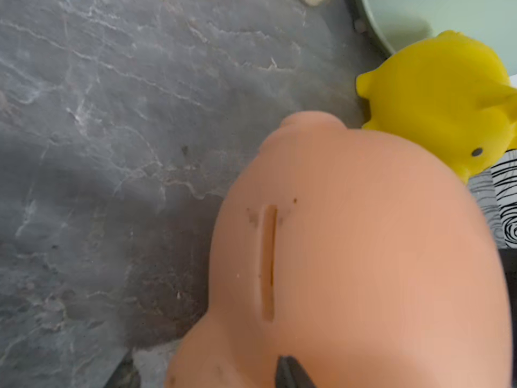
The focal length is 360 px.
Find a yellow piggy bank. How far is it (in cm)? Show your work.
Pixel: (441, 95)
Edge pixels: (412, 44), (476, 173)
Apparent size = √((476 - 412)² + (173 - 44)²) = 144 px
Physical size ≈ 10.7 cm
Distance from the camera = focal length · physical size / apparent size = 360 · 10.7 / 144 = 26.7 cm
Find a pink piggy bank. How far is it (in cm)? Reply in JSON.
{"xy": [358, 274], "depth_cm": 9.9}
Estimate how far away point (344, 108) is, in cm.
30.8
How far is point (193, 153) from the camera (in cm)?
17.7
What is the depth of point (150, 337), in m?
0.141
